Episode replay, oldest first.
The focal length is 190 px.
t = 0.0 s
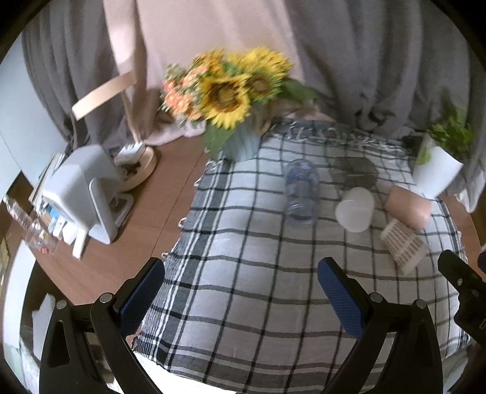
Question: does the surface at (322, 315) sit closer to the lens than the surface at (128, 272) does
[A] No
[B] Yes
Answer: B

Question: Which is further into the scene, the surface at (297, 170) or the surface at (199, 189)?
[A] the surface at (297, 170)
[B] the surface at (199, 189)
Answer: B

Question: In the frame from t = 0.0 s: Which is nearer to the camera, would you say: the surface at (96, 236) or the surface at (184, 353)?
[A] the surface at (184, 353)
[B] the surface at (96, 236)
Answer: A

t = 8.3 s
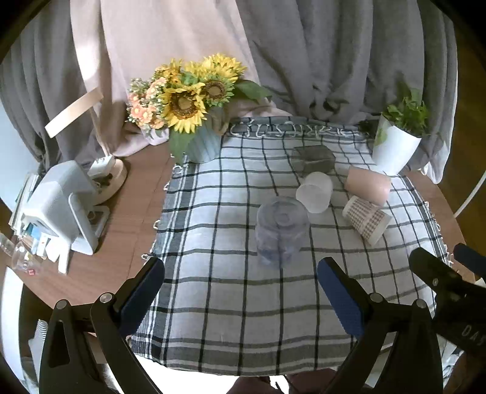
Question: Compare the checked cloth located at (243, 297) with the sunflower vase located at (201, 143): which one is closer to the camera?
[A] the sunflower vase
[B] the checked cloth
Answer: B

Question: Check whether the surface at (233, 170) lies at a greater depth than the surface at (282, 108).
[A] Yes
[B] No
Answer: B

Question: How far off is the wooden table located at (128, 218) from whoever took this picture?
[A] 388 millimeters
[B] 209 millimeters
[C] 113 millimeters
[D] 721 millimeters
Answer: A

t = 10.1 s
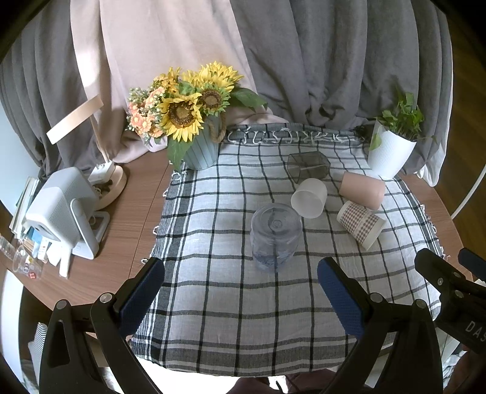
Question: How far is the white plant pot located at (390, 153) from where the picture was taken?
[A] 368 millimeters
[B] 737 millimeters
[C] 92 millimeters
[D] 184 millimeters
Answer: A

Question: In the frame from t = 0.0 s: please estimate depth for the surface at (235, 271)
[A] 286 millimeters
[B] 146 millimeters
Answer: A

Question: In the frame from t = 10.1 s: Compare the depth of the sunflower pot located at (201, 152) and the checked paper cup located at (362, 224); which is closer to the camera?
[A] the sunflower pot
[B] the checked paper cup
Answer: B

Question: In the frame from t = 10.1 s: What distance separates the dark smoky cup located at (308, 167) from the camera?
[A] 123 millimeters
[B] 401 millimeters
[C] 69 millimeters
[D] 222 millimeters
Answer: B

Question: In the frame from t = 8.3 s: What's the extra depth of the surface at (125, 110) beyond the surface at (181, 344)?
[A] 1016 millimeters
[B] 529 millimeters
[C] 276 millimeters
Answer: C

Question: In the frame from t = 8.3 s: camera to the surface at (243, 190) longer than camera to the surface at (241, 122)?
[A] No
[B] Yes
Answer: A

